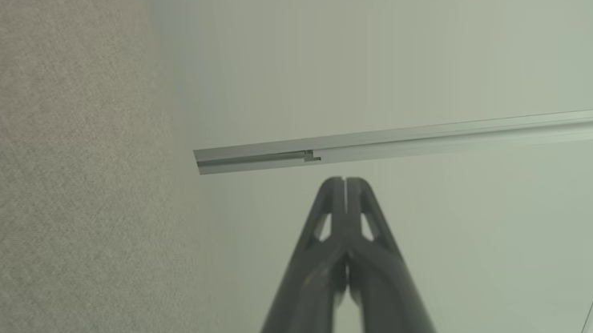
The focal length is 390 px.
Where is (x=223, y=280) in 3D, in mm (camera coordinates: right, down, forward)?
(-92, 149, 529)

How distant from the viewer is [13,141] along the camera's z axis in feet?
0.689

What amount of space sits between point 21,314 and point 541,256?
1172 mm

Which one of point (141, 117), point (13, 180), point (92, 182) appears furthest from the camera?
point (141, 117)

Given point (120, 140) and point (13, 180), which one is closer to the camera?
point (13, 180)

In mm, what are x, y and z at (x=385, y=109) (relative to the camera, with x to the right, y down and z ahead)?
(187, -121, 793)

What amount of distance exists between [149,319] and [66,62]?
0.194m

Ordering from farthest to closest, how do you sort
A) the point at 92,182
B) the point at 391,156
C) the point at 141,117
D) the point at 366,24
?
the point at 391,156
the point at 366,24
the point at 141,117
the point at 92,182

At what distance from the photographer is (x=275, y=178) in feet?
2.897

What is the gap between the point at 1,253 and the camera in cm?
19.6

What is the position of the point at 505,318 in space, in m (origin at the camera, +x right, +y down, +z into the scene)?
(0.659, 0.486, 1.154)

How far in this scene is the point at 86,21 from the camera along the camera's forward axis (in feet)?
0.941

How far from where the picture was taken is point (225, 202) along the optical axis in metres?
0.914

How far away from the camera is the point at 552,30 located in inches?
27.57

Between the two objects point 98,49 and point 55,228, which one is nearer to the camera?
point 55,228

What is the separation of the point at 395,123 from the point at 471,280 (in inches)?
22.34

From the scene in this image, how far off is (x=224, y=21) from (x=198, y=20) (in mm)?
45

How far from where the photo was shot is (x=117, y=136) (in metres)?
0.308

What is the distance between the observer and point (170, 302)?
358 mm

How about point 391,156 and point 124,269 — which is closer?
point 124,269

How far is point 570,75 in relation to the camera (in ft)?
2.447

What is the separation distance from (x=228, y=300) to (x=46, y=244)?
13.85 inches

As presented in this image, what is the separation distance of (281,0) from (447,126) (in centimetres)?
42.9
